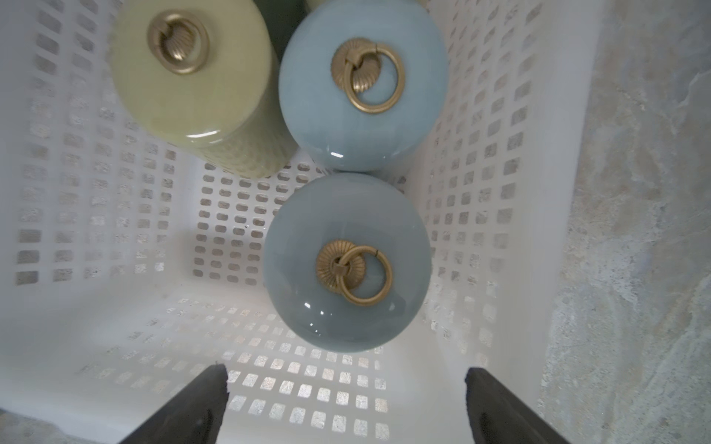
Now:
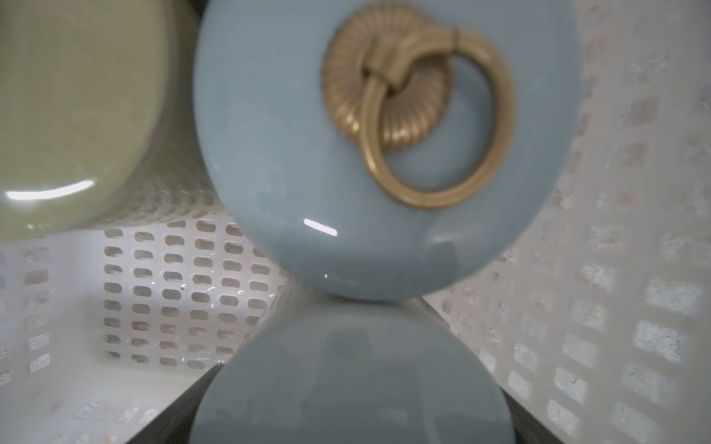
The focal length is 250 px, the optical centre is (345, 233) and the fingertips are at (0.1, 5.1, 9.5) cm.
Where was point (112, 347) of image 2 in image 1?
[198, 267]
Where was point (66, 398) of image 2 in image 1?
[171, 293]
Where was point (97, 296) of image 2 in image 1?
[193, 231]
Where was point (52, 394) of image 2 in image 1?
[163, 288]
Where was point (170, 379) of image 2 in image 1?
[233, 290]
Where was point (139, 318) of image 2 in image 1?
[217, 247]
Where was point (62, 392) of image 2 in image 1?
[168, 289]
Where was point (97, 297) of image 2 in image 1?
[192, 232]
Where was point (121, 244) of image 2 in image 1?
[211, 197]
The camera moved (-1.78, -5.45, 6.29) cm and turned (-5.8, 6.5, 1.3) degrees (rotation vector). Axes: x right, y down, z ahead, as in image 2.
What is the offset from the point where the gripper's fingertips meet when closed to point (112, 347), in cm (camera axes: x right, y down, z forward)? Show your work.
Same point in image 1: (198, 267)
Lens distortion: small
With the camera's turn undone = (198, 267) rotated by (5.8, -6.5, -1.3) degrees = (159, 247)
Disparity in y = 247 - 347 = -100 px
Pixels from centre = 247 - 233 = 14 px
Depth = (focal length * move down - pixels from centre * move ahead) / disparity = (250 * (-5.45) - 14 * 6.29) / (-100) = (-1362.5 - 88.06) / (-100) = -1450.56 / (-100) = 14.5 cm
Right of the camera ≈ -13.5 cm
Down from the camera ≈ 6.2 cm
Offset = (right, down, depth) - fingertips = (-13.5, 6.2, 14.5) - (0.1, 5.1, 9.5) = (-13.6, 1.1, 5.0) cm
Between the fingers? no
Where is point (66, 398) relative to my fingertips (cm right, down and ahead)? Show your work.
Same point in image 1: (171, 293)
Lens distortion: small
With the camera's turn undone = (171, 293) rotated by (5.8, -6.5, -1.3) degrees = (131, 275)
Disparity in y = 275 - 398 = -123 px
Pixels from centre = 275 - 233 = 42 px
Depth = (focal length * move down - pixels from centre * move ahead) / disparity = (250 * (-5.45) - 42 * 6.29) / (-123) = (-1362.5 - 264.18) / (-123) = -1626.68 / (-123) = 13.2 cm
Right of the camera ≈ -14.8 cm
Down from the camera ≈ 8.2 cm
Offset = (right, down, depth) - fingertips = (-14.8, 8.2, 13.2) - (0.1, 5.1, 9.5) = (-14.9, 3.1, 3.7) cm
Between the fingers? no
